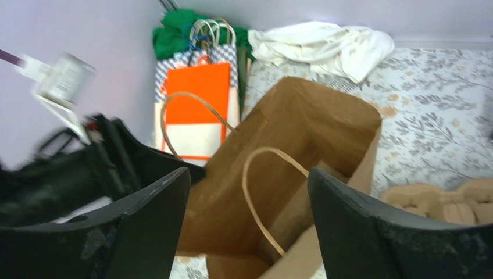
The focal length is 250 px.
**Question:** From the camera's view, to which side is the gripper displaced from the brown pulp cup carrier at [463, 206], right or left?
**Answer:** left

**Question:** Is the statement 'the brown pulp cup carrier at [463, 206] is to the right of the gripper, as the camera sees it' false or true?
**Answer:** true

